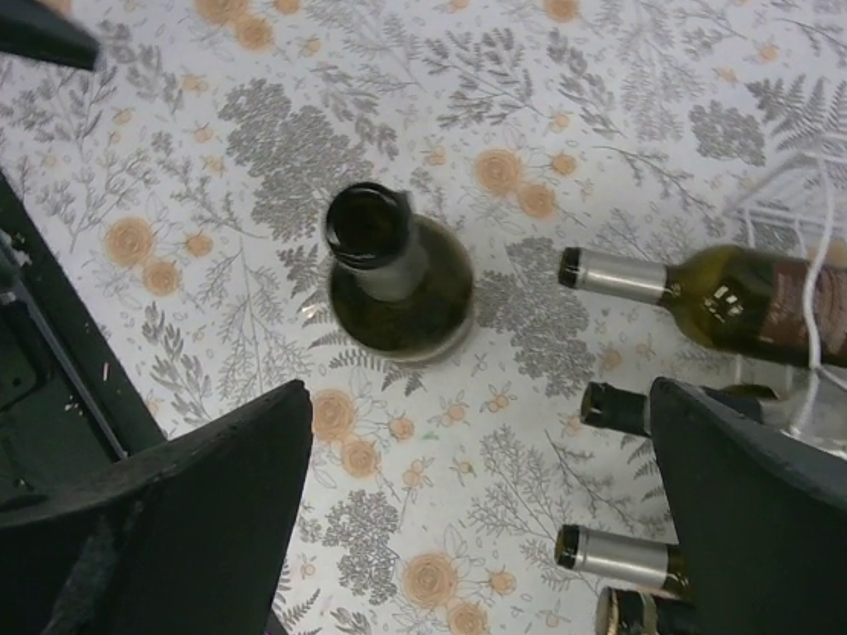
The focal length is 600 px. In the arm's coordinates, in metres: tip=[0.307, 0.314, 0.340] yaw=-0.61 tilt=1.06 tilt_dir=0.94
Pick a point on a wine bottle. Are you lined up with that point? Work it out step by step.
Wine bottle: pixel (650, 564)
Where the gripper would land if it went straight down: (474, 420)
Gap right in the picture ≈ 0.111 m
Gap up in the picture ≈ -0.094 m
Picture right, in the arm's axes = (cos(yaw), sin(yaw)) = (cos(-0.61), sin(-0.61)) = (0.820, -0.573)
Picture up, in the arm's axes = (-sin(yaw), cos(yaw)) = (0.573, 0.820)
Move = gap right × picture right + gap up × picture up = 0.111 × (0.820, -0.573) + (-0.094) × (0.573, 0.820) = (0.037, -0.141) m
New position = tip + move = (0.307, 0.314) + (0.037, -0.141) = (0.344, 0.173) m
Distance to move = √(0.037² + (-0.141)²) = 0.146 m
Lined up (within 0.02 m)? 0.146 ≥ 0.02, so no
